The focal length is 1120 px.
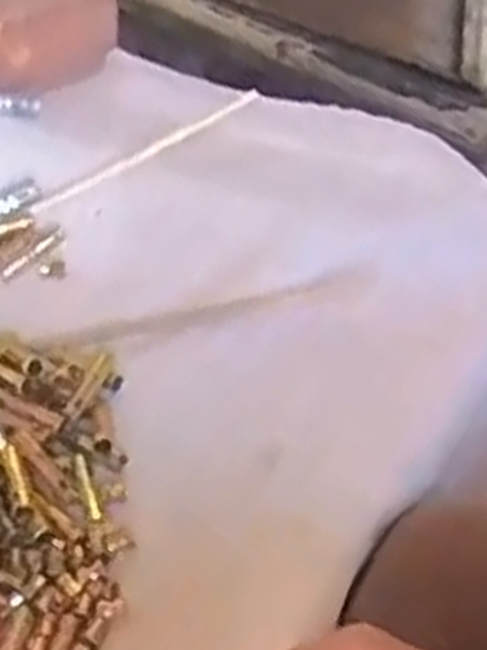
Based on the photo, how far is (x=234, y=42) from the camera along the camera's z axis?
3.431 feet

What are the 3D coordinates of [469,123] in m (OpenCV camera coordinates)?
(0.189, -0.166, 0.946)

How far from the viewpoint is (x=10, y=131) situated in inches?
25.83

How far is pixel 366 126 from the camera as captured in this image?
701 millimetres

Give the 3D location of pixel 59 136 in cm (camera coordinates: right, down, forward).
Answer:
(-10.0, -10.2, 65.6)

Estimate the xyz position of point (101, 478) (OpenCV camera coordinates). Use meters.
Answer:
(-0.060, 0.066, 0.486)

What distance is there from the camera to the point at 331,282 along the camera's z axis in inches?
21.35

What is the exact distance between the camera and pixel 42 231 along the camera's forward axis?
0.609 metres

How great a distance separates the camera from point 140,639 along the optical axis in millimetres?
423

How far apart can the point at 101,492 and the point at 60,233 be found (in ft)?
0.591

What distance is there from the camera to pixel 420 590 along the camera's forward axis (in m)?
0.422

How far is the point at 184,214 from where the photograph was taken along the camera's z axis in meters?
0.596

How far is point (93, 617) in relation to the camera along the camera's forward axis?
42.4 cm
